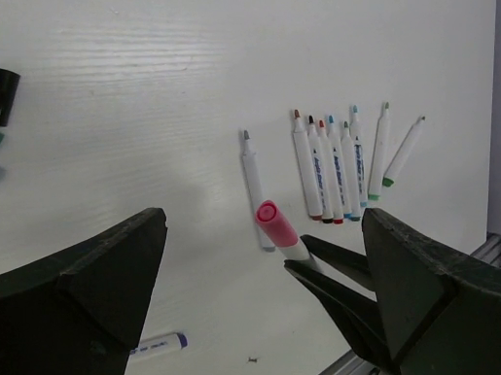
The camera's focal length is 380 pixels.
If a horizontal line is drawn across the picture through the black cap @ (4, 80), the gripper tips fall below it.
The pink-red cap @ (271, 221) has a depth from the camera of 6.7 inches.
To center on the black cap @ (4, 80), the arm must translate left.
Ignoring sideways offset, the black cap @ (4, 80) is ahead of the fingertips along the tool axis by 3.3 inches.
